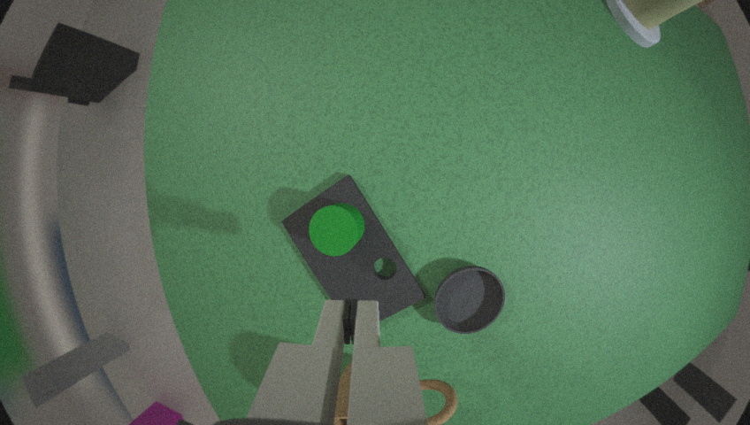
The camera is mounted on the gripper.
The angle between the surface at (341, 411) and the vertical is 3°.
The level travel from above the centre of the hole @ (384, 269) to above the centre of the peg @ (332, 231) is 5 centimeters.
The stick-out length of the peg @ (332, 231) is 3 centimeters.
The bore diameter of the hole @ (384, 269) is 2 centimeters.
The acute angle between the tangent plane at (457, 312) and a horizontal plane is 0°.
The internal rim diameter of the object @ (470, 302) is 6 centimeters.
